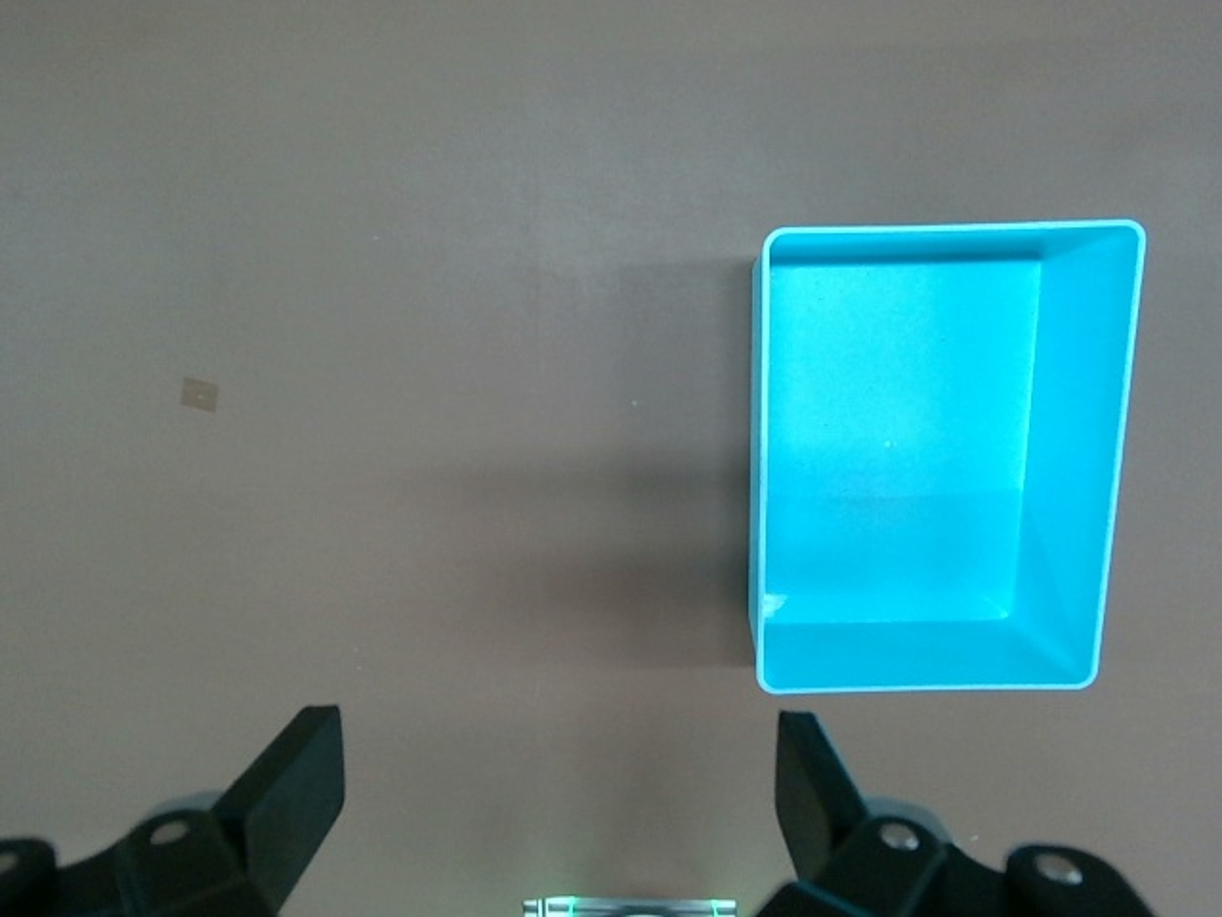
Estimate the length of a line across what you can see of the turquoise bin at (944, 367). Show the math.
True size ≈ 24.3 cm
Edge pixels: (753, 456), (1119, 456)
Size in pixels = 1119 - 753 = 366 px
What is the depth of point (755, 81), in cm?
53.8
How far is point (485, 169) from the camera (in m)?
0.555
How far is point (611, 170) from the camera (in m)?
0.553
